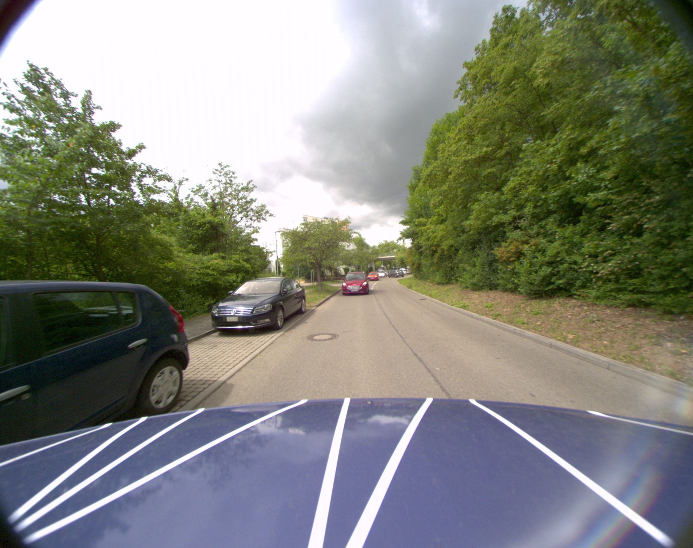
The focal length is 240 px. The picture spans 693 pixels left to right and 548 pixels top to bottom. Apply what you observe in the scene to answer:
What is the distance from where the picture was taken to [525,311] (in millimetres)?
6729

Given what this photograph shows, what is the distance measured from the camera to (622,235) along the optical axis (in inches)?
184

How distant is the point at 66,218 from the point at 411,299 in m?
13.5

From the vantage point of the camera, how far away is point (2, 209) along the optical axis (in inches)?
169

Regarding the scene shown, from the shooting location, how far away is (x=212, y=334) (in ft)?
19.6

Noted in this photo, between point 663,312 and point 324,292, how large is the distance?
1496cm

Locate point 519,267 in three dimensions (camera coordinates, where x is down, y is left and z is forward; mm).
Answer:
(-269, -5171, 7350)

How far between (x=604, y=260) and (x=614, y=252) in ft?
0.68

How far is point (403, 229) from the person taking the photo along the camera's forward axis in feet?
70.3

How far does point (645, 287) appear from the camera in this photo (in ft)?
15.3

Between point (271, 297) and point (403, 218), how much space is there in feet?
60.5

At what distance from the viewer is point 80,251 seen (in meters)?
6.72

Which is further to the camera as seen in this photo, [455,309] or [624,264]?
[455,309]

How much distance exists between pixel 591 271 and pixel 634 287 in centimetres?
74

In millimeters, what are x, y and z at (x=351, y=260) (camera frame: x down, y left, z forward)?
(-2598, -602, 39836)

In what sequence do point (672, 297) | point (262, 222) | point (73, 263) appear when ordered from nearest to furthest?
point (672, 297) → point (73, 263) → point (262, 222)

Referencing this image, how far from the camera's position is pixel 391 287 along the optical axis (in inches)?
902

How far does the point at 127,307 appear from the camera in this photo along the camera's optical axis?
2.52m

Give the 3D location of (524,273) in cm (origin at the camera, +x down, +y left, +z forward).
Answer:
(-10, -496, 682)

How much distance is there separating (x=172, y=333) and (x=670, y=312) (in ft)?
25.2

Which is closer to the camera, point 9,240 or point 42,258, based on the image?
point 9,240

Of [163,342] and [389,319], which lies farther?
[389,319]

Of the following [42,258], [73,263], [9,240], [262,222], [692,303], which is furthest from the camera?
[262,222]
